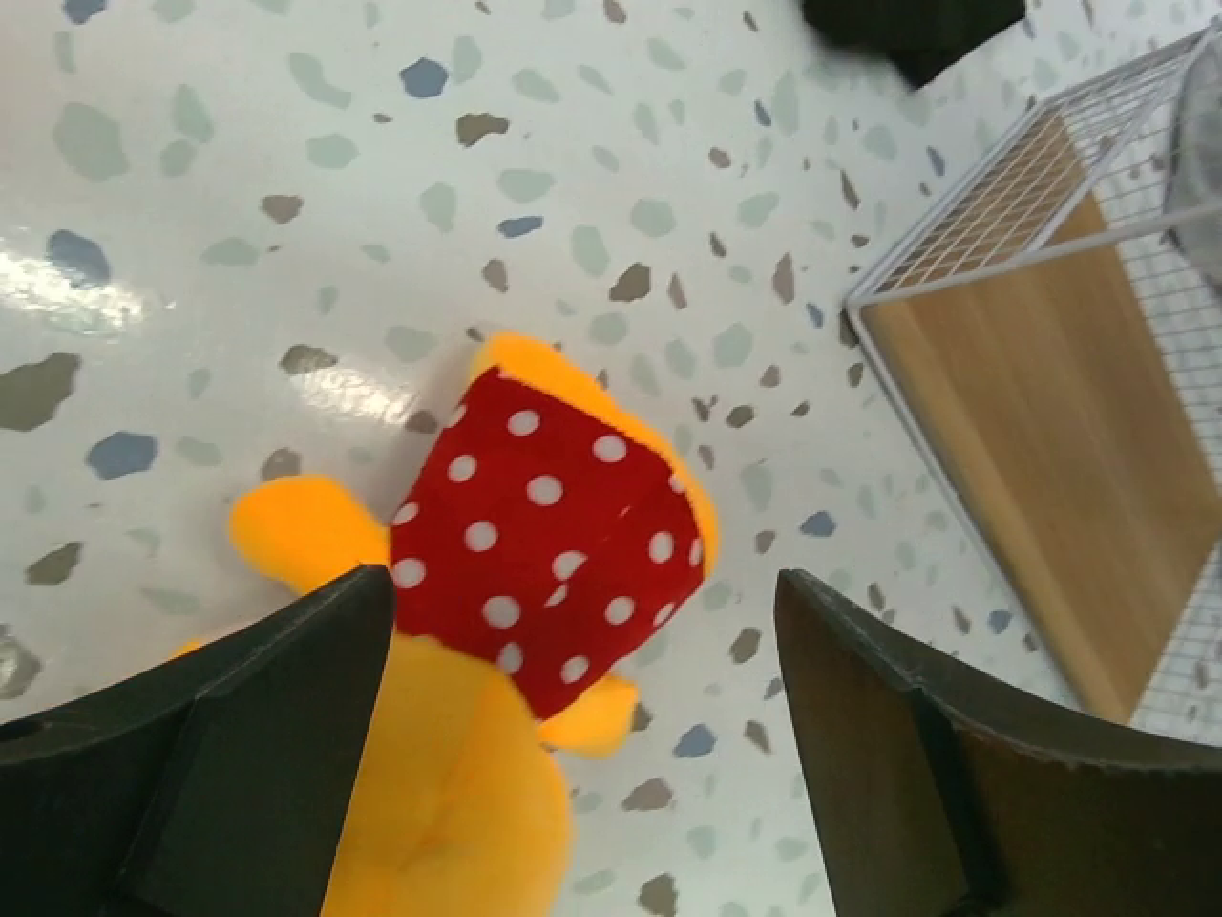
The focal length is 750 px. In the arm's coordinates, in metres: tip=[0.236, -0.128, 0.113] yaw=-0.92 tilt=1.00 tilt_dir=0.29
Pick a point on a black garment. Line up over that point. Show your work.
Black garment: pixel (923, 37)
Going straight down, the gripper lands at: (515, 573)
Gap right in the image ≈ 0.205 m
Gap up in the image ≈ 0.227 m
Image right, in the arm's axes = (cos(yaw), sin(yaw)) = (cos(-0.92), sin(-0.92)) = (0.606, -0.796)
Image up, in the arm's axes = (-sin(yaw), cos(yaw)) = (0.796, 0.606)
Move = gap right × image right + gap up × image up = 0.205 × (0.606, -0.796) + 0.227 × (0.796, 0.606) = (0.305, -0.026) m
Goal = tip + move = (0.236, -0.128) + (0.305, -0.026) = (0.541, -0.154) m
Distance to move = √(0.305² + (-0.026)²) = 0.306 m
Lined up already (within 0.02 m)? 0.306 ≥ 0.02, so no
